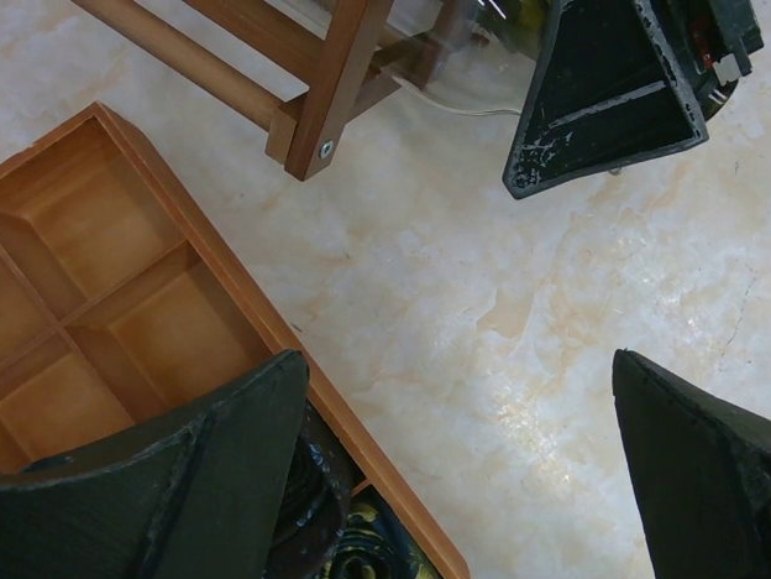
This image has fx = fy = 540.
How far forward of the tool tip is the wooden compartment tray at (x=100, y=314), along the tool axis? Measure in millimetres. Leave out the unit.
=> 106
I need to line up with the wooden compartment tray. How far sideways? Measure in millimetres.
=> left: 205
